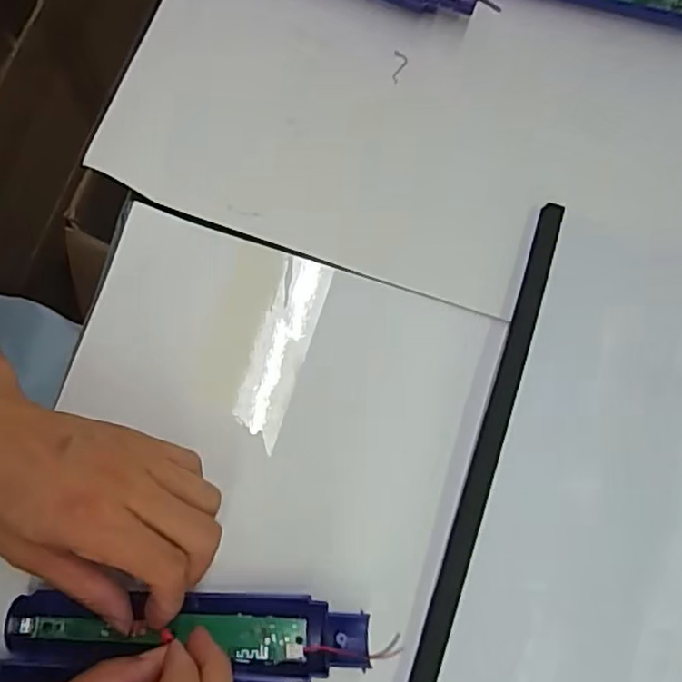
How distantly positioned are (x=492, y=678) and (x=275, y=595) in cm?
11.8

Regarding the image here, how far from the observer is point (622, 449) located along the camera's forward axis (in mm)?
370

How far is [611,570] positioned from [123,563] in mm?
250

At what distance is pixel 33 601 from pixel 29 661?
0.027m

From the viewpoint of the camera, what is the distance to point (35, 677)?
27.9 centimetres

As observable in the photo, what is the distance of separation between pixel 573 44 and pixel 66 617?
45.0 centimetres

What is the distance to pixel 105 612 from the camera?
0.281 meters

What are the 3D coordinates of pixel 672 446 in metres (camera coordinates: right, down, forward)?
(0.172, 0.059, 0.372)

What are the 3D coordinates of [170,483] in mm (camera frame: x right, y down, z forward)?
(-81, 67, 284)

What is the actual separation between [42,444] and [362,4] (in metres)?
0.332

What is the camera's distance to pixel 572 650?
338mm

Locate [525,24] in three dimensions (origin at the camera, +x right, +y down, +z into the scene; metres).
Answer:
(0.110, -0.198, 0.438)

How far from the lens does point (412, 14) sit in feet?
1.401

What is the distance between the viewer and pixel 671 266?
40.8 centimetres

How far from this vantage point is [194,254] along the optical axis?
365 millimetres

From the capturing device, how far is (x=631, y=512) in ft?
1.183

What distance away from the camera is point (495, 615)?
343 millimetres
